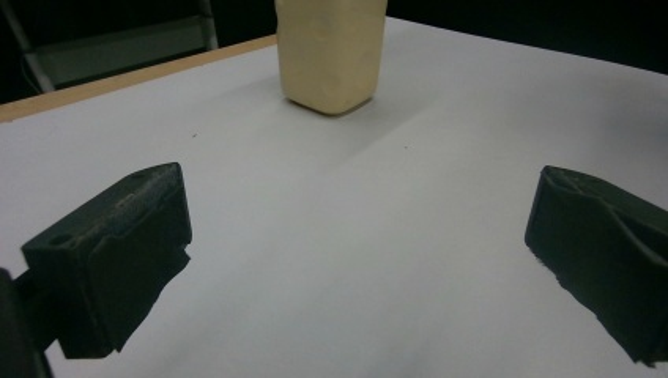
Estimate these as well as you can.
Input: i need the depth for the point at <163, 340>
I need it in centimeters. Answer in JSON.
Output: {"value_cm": 16}
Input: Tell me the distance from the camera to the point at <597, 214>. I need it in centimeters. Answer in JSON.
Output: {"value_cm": 6}
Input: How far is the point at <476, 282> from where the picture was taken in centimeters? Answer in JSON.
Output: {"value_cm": 19}
